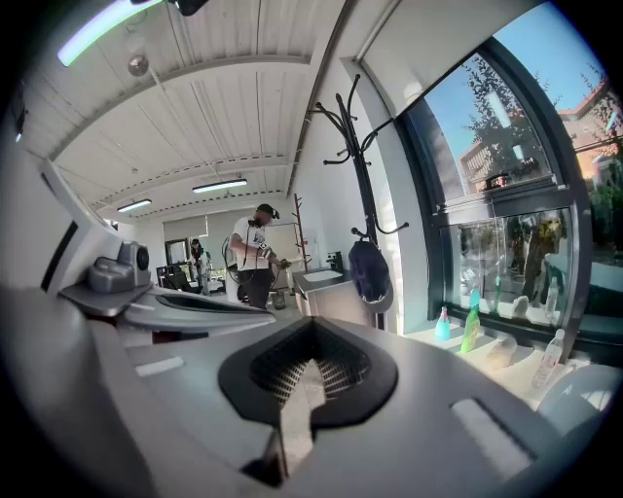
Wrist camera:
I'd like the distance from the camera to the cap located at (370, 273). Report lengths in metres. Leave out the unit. 0.43
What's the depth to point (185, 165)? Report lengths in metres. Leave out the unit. 2.04
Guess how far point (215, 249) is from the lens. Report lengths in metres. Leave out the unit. 3.42
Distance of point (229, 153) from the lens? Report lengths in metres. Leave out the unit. 2.17
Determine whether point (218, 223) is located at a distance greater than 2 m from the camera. yes
